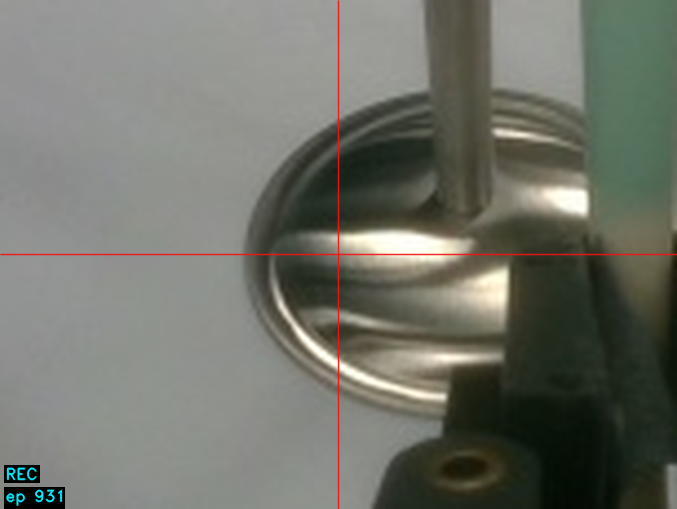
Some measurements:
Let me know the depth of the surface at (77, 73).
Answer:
408 mm
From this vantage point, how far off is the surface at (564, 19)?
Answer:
401 mm
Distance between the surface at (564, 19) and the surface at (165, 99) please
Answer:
165 mm
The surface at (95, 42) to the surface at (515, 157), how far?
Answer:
187 mm
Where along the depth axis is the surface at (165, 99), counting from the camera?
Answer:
393 mm
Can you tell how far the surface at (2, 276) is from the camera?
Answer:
344 mm
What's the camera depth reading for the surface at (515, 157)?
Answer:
340 mm
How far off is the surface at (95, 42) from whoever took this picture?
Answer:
421 mm
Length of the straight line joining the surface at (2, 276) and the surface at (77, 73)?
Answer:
102 mm
